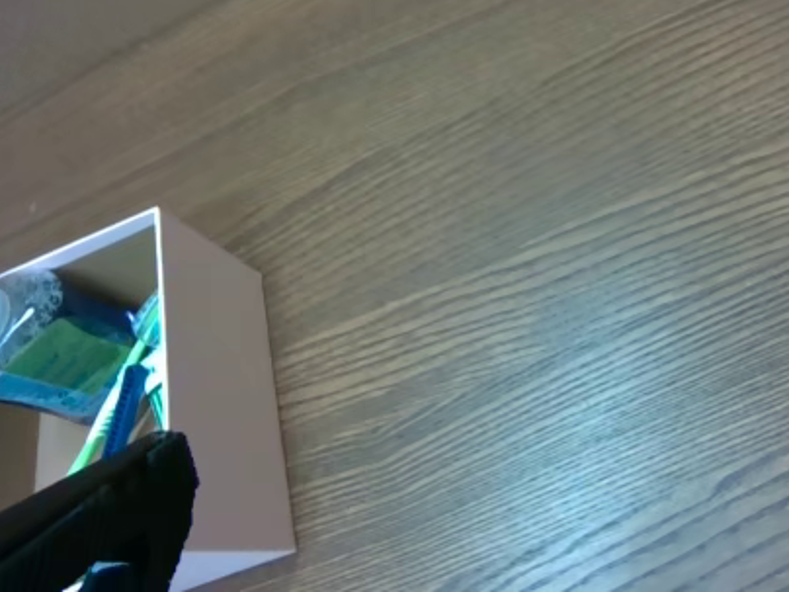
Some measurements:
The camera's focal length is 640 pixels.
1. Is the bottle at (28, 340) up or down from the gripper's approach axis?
Down.
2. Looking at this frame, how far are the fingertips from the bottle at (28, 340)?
Approximately 0.362 metres.
